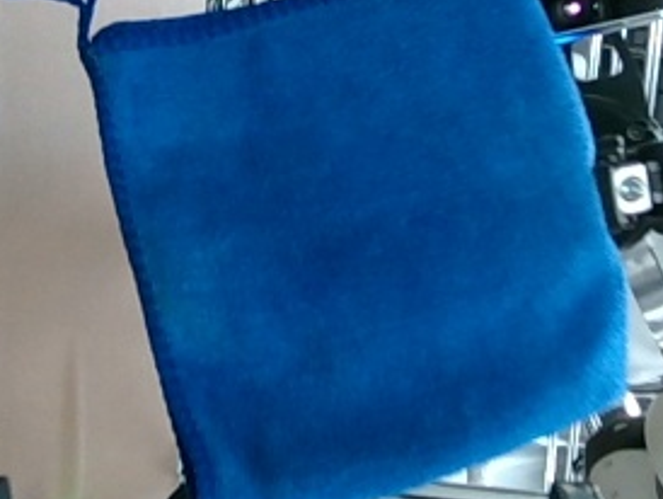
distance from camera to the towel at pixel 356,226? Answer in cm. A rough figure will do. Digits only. 29
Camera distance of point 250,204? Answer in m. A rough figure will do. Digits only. 0.29
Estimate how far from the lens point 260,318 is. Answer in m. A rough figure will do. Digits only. 0.30
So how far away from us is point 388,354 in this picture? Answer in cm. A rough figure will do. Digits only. 30
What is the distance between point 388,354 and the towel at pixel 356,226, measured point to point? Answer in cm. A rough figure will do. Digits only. 4
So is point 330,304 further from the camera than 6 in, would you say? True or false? True
